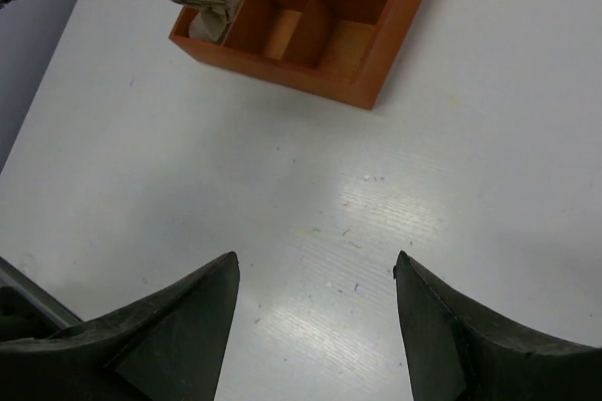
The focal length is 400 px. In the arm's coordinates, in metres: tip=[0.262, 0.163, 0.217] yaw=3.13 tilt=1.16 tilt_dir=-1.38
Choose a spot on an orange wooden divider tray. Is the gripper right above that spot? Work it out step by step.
Orange wooden divider tray: at (327, 40)
Spot straight below the gripper: (428, 292)
Error right in the image: about -0.092 m
Error up in the image: about 0.267 m
Image right, in the arm's axes = (cos(yaw), sin(yaw)) = (cos(3.13), sin(3.13)) = (-1.000, 0.012)
Image up, in the arm's axes = (-sin(yaw), cos(yaw)) = (-0.012, -1.000)
Move = error right * image right + error up * image up = -0.092 * (-1.000, 0.012) + 0.267 * (-0.012, -1.000) = (0.089, -0.268) m
Target = tip + move = (0.262, 0.163) + (0.089, -0.268) = (0.351, -0.105) m
Length of the move = sqrt(0.089^2 + (-0.268)^2) = 0.282 m
Lined up (within 0.02 m)? 0.282 >= 0.02, so no
